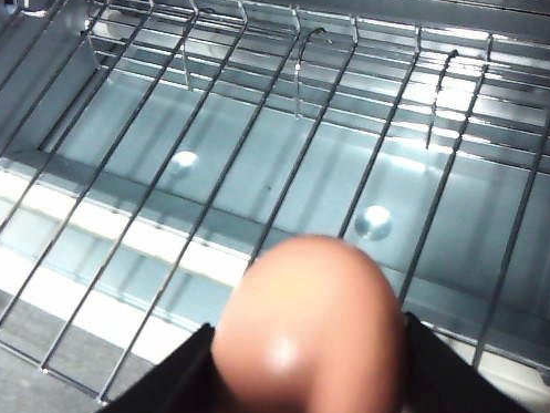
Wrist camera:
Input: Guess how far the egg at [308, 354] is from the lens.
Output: 3.6 inches
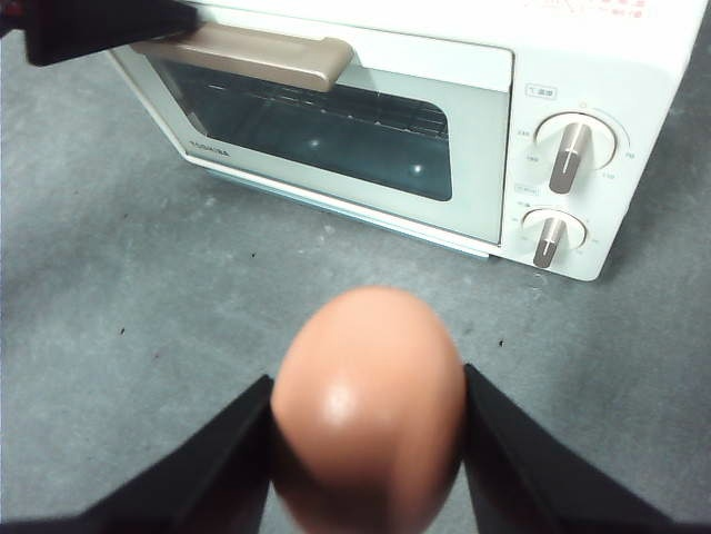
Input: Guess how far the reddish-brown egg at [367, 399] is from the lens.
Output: 3.5 inches
